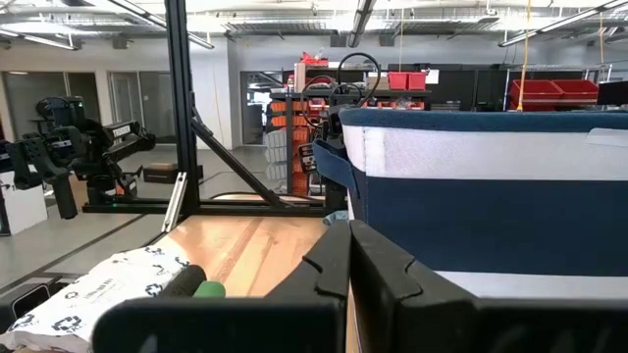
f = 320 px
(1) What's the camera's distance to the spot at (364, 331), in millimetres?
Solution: 83 millimetres
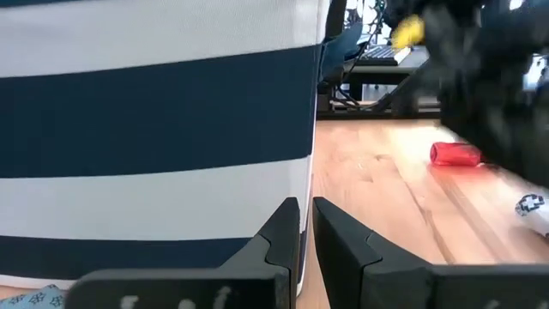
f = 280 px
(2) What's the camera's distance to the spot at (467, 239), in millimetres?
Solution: 310 millimetres
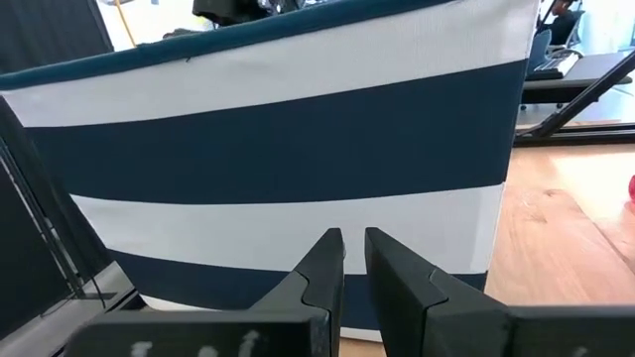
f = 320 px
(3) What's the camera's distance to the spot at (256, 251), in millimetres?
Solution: 232 millimetres
